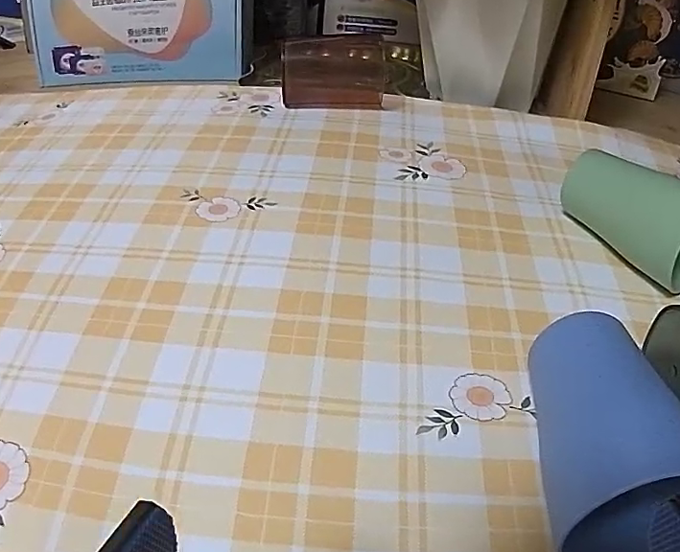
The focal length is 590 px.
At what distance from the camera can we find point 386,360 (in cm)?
29.2

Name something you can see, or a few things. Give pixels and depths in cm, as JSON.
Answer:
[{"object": "yellow checked tablecloth", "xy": [184, 310], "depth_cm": 31.5}]

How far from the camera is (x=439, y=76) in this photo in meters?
0.58

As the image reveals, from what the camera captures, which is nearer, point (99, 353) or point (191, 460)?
point (191, 460)

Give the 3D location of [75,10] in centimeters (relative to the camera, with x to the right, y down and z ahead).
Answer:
(-31.3, -31.3, 58.9)

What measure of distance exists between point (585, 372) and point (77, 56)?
2.160 ft

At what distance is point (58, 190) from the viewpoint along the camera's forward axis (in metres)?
0.41

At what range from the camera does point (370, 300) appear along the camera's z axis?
0.33 m

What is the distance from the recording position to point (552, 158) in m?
0.48

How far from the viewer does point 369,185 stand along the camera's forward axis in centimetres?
42.4

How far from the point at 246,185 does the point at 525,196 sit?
0.20 metres

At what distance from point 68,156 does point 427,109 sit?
324mm

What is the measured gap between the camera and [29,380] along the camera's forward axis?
270mm

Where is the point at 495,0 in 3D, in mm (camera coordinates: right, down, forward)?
(134, -256, 486)

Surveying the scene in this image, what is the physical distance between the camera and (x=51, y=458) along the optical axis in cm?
23.7

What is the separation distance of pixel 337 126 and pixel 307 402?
0.29m

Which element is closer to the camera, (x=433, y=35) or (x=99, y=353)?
(x=99, y=353)

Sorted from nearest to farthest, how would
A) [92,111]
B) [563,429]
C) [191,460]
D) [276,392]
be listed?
[563,429]
[191,460]
[276,392]
[92,111]
